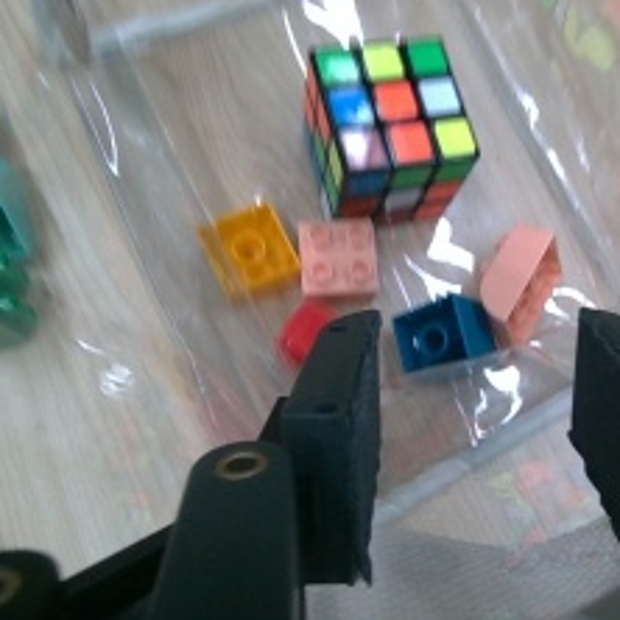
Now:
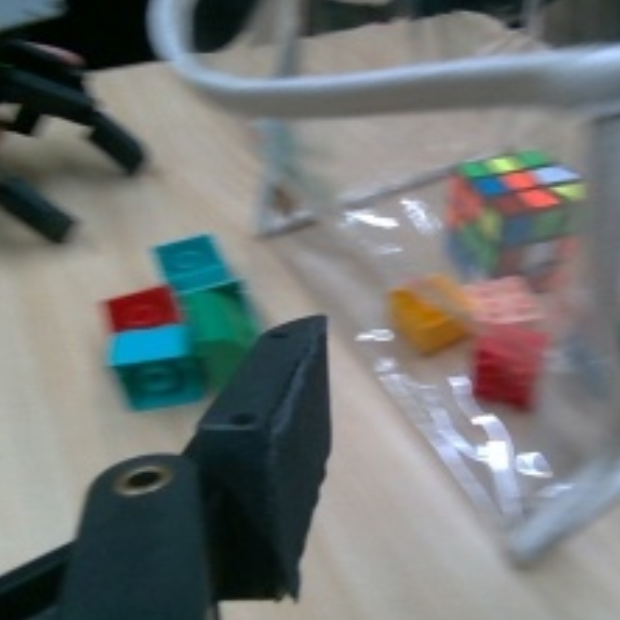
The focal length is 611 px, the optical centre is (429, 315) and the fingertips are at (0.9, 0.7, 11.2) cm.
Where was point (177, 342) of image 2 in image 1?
out of view
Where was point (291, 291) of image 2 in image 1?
[90, 169]
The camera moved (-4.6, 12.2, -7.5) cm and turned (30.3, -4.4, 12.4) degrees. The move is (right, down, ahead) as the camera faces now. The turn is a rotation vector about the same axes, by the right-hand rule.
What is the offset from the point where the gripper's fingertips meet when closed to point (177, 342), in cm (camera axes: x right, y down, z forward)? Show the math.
Match in image 1: out of view, so can't triangulate
Depth by eye ≈ 26.0 cm
Right of the camera = (x − centre x) × depth / focal length = (177 − 429) × 26.0 / 611 = -10.7 cm
Down from the camera = (y − centre y) × depth / focal length = (342 − 315) × 26.0 / 611 = 1.1 cm
Offset = (right, down, depth) − fingertips = (-10.7, 1.1, 26.0) − (0.9, 0.7, 11.2) = (-11.6, 0.4, 14.8) cm
Is that point where the fingertips would close? no
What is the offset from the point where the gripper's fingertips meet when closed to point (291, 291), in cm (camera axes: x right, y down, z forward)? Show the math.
Match in image 1: (90, 169)
Lens distortion: small
Without the rotation = (90, 169) rotated by (-30.3, 4.4, -12.4) degrees = (148, 571)
Parallax in y = 571 − 291 = 280 px
Pixels from centre = 571 − 315 = 256 px
Depth = (focal length × move down − pixels from centre × move ahead) / parallax = (611 × 12.2 − 256 × (-7.5)) / 280 = (7454.2 − (-1920)) / 280 = 9374.2 / 280 = 33.5 cm
Right of the camera = (x − centre x) × depth / focal length = (291 − 429) × 33.5 / 611 = -7.6 cm
Down from the camera = (y − centre y) × depth / focal length = (291 − 315) × 33.5 / 611 = -1.3 cm
Offset = (right, down, depth) − fingertips = (-7.6, -1.3, 33.5) − (0.9, 0.7, 11.2) = (-8.5, -2.0, 22.3) cm
Is that point where the fingertips would close? no
